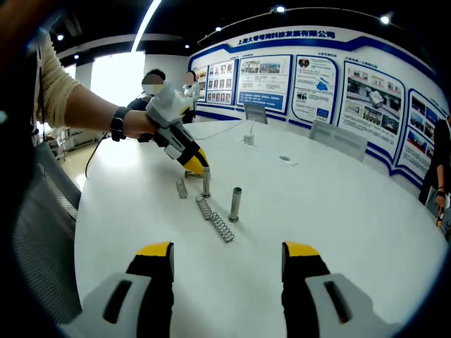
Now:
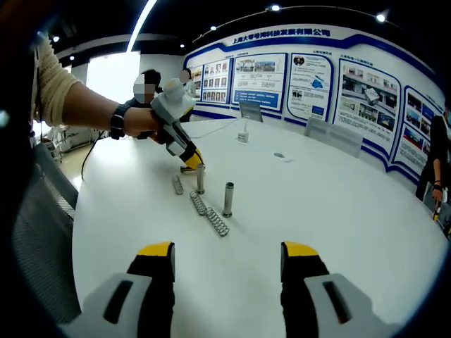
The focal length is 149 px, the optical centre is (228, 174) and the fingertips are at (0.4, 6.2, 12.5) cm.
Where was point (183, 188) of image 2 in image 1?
[187, 192]
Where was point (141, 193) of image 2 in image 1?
[146, 195]
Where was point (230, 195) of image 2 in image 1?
[238, 200]
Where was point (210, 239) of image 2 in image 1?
[215, 244]
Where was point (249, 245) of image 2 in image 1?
[255, 250]
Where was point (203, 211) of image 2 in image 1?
[209, 216]
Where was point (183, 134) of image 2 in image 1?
[185, 136]
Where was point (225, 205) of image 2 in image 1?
[232, 210]
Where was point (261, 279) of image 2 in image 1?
[265, 285]
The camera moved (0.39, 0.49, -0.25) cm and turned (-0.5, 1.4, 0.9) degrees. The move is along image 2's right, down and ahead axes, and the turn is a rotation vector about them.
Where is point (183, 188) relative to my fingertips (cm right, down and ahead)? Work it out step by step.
Same point in image 1: (187, 192)
Lens distortion: small
Without the rotation = (187, 192) rotated by (0.5, -1.4, -0.9) degrees = (183, 191)
Parallax in y = 191 - 188 = 3 px, too small to triangulate
Estimated depth ~ 28.2 cm
Right of the camera ~ -8.8 cm
Down from the camera ~ 2.8 cm
From the fingertips = (right, down, depth) - fingertips = (-8.8, 2.8, 28.2) - (0.4, 6.2, 12.5) = (-9.2, -3.4, 15.7) cm
If I closed now, would that point be between the fingertips? no
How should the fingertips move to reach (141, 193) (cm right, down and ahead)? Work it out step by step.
Same point in image 1: (146, 195)
Lens distortion: too large to triangulate
Estimated depth ~ 25.3 cm
Right of the camera ~ -16.7 cm
Down from the camera ~ 3.7 cm
From the fingertips = (right, down, depth) - fingertips = (-16.7, 3.7, 25.3) - (0.4, 6.2, 12.5) = (-17.1, -2.5, 12.8) cm
If I closed now, would that point be between the fingertips? no
